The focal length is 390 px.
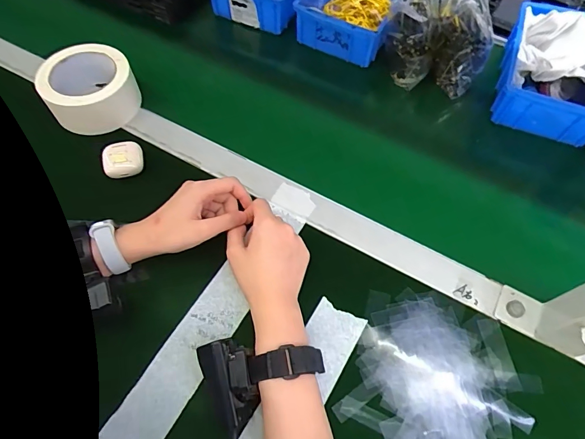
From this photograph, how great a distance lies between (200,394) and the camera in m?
0.362

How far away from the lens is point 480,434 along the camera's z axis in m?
0.354

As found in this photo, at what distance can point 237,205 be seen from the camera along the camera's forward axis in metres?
0.448

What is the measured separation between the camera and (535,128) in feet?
1.767

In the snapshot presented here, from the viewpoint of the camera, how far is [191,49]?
2.190 feet

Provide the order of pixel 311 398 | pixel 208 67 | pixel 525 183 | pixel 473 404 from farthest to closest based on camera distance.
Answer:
pixel 208 67 > pixel 525 183 > pixel 473 404 > pixel 311 398

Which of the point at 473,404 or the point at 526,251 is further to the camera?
the point at 526,251

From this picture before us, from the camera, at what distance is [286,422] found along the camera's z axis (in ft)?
1.040

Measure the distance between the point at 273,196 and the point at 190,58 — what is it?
371 millimetres

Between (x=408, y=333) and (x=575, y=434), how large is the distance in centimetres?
16.4

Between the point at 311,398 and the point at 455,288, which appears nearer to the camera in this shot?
the point at 311,398

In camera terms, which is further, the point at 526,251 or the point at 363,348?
the point at 526,251

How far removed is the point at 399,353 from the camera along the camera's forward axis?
386 mm

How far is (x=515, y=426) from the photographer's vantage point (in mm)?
357

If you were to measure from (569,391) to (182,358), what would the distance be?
0.373 meters

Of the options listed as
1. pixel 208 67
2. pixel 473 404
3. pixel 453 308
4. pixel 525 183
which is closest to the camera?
pixel 473 404

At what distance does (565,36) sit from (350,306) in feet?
1.639

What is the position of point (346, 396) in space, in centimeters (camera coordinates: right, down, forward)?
(5.1, 16.7, 36.6)

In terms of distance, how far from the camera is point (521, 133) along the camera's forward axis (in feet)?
1.866

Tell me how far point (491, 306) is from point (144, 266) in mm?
373

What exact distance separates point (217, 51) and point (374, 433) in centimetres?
60.7

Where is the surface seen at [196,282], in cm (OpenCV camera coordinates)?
(-10.4, 6.8, 42.2)

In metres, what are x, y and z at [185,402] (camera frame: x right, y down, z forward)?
(-0.100, 0.171, 0.363)
